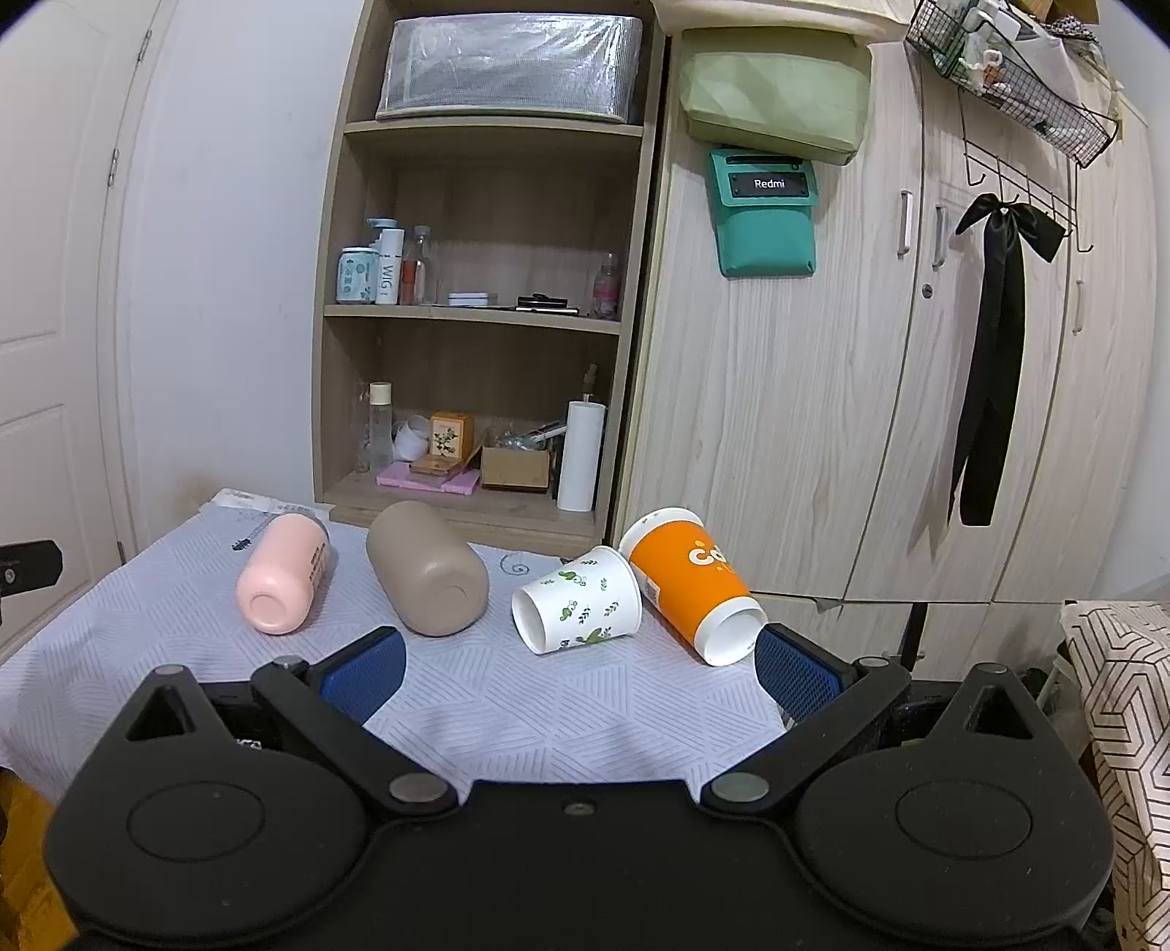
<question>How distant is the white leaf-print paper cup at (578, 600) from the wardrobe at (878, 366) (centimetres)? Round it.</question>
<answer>around 58cm</answer>
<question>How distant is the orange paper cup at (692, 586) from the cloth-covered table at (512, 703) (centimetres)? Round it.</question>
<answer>around 16cm</answer>
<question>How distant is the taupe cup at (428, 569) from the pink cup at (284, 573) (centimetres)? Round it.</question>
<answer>around 11cm</answer>
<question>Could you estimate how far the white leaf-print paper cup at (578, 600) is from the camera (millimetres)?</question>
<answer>around 384mm</answer>
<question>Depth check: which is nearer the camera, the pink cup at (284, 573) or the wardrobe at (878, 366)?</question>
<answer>the pink cup</answer>
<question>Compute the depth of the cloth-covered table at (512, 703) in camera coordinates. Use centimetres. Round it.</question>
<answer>around 34cm</answer>
